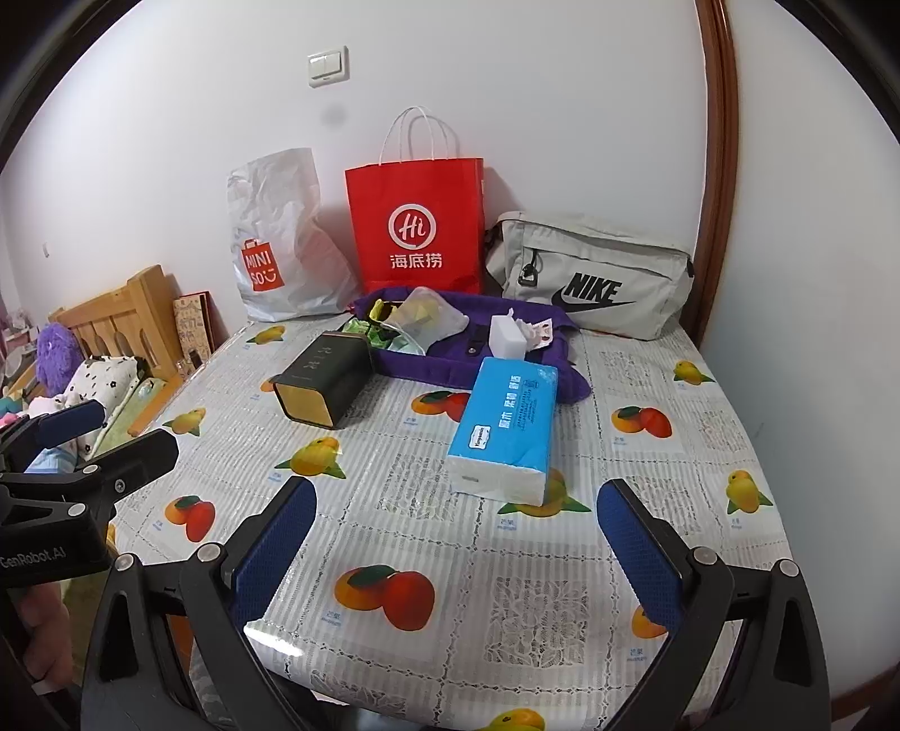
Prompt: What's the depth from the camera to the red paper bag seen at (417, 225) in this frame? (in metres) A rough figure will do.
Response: 0.56 m

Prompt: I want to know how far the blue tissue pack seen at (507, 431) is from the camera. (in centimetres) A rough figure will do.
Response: 31 cm

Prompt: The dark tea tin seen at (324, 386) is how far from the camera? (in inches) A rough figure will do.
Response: 15 in

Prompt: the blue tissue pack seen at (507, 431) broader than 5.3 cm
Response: yes

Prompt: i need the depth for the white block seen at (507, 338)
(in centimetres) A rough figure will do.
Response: 44 cm

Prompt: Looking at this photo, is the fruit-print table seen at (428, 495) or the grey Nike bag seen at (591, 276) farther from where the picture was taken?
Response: the grey Nike bag

